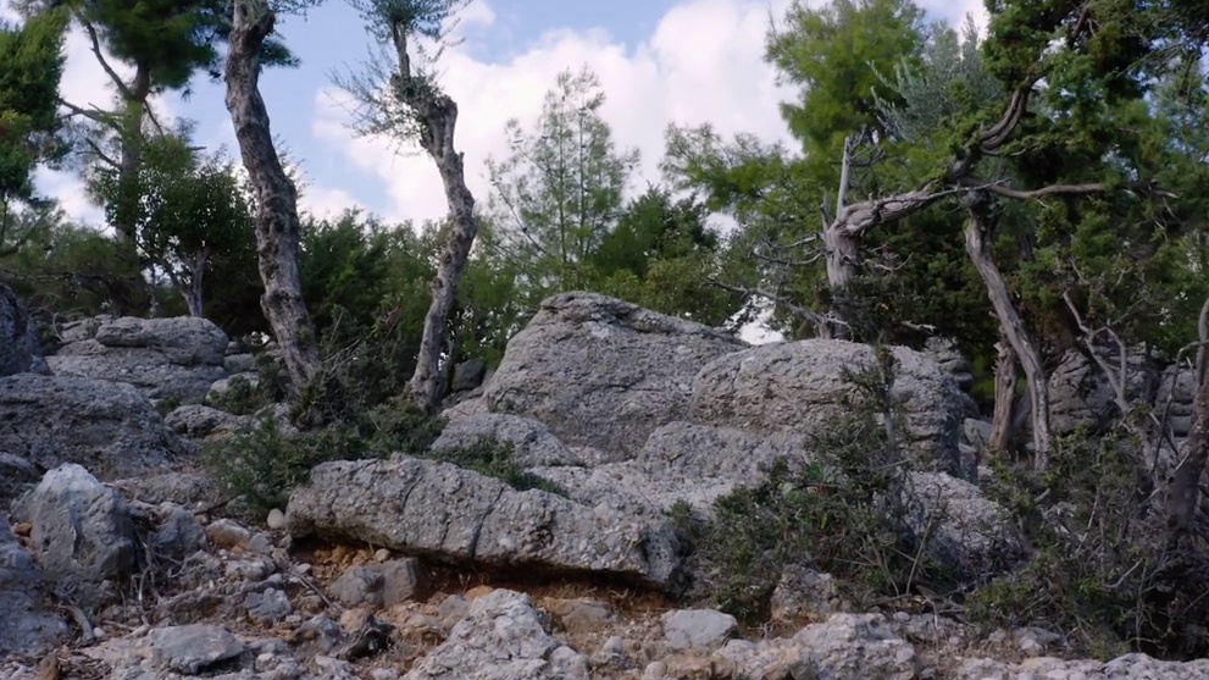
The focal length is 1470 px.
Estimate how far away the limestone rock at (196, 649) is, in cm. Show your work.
Edge pixels: (151, 652), (243, 643)
True span ~ 36.5 cm
Span in the image = sqrt((243 - 151)**2 + (652 - 643)**2) = 92 px
Distance = focal length * true span / span in the image = 1470 * 36.5 / 92 = 583.2 cm
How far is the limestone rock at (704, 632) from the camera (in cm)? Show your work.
Edge pixels: (662, 628), (737, 628)
True span ~ 30.1 cm
Span in the image = 737 - 662 = 75 px
Distance = focal length * true span / span in the image = 1470 * 30.1 / 75 = 590.0 cm
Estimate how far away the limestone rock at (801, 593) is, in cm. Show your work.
Edge pixels: (770, 599), (841, 599)
True span ~ 30.2 cm
Span in the image = 841 - 770 = 71 px
Distance = focal length * true span / span in the image = 1470 * 30.2 / 71 = 625.3 cm
